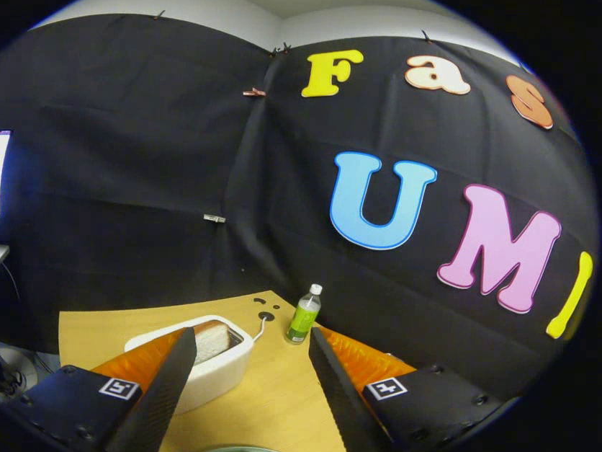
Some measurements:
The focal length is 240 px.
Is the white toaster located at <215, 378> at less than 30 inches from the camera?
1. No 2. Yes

2. Yes

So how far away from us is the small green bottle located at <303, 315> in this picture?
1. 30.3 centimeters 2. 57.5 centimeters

2. 57.5 centimeters

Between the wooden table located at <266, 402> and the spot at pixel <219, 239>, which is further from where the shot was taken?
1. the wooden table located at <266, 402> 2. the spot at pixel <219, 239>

2. the spot at pixel <219, 239>

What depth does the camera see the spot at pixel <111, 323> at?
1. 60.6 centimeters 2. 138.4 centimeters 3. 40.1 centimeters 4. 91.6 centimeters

3. 40.1 centimeters

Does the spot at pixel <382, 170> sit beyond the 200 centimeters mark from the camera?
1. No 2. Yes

1. No

